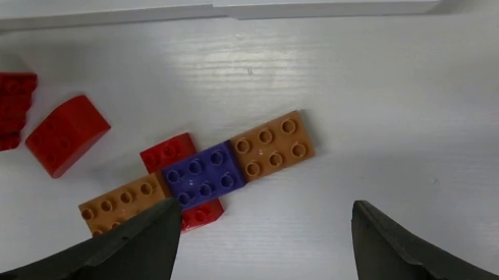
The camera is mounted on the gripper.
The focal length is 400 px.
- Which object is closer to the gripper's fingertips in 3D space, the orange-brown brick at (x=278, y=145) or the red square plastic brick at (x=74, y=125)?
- the orange-brown brick
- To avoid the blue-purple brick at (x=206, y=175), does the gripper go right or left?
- right
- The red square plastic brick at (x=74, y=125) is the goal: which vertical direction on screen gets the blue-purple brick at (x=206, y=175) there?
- up
